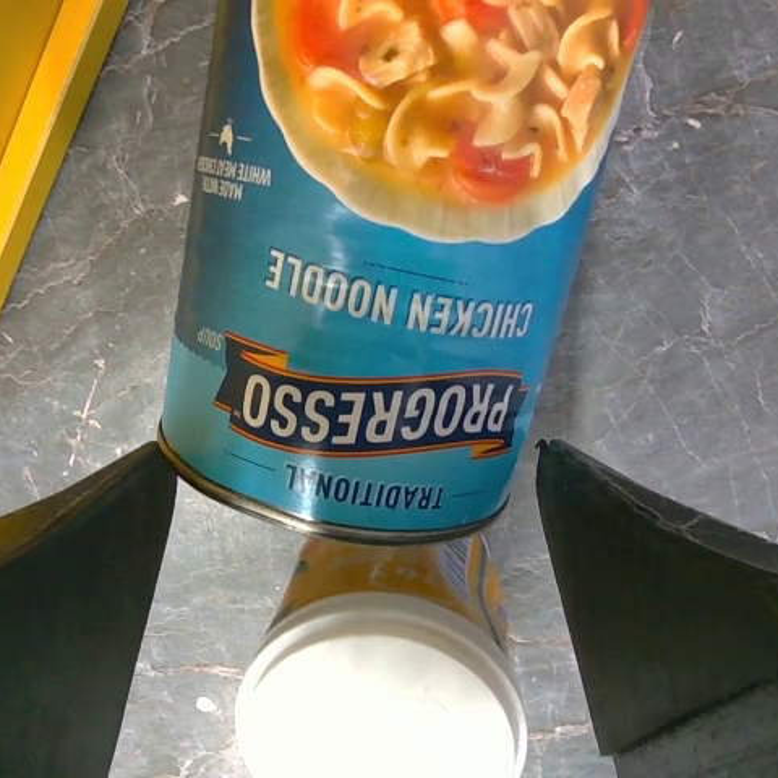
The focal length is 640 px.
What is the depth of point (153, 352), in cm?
19.9
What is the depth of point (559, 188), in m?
0.107
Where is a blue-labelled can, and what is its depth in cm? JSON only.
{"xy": [402, 153], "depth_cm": 9.8}
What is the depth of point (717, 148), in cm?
16.8
